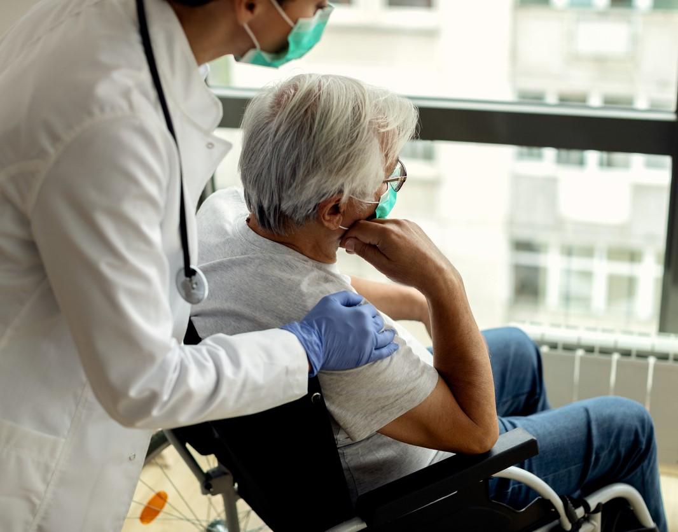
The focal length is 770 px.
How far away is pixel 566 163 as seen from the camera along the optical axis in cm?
264

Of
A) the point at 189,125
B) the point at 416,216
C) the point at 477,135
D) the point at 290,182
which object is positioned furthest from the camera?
the point at 416,216

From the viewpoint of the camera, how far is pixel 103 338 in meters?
0.96

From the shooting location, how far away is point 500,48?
2320mm

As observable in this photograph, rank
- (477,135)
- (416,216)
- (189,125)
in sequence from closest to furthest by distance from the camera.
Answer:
(189,125) < (477,135) < (416,216)

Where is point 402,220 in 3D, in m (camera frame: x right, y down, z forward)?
(0.12, -0.09, 1.45)

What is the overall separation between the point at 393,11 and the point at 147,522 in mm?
1656

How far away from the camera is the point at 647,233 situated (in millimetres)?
2877

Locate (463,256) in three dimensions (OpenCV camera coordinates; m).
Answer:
(0.50, -0.04, 3.09)

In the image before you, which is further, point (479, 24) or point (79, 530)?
point (479, 24)

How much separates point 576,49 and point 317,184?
131 centimetres

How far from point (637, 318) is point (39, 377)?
2.22m

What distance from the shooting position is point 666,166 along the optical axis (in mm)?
2406

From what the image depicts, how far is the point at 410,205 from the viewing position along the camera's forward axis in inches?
120

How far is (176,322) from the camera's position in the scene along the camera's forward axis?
118 cm

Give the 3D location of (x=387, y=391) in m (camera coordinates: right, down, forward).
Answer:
(0.08, 0.21, 1.29)

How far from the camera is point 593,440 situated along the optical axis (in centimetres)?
162

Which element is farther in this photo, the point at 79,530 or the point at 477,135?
the point at 477,135

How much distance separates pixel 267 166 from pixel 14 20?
1.15 m

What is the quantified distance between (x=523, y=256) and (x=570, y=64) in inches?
43.5

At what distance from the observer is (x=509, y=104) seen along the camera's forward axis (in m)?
2.18

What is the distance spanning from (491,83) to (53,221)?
5.45 ft
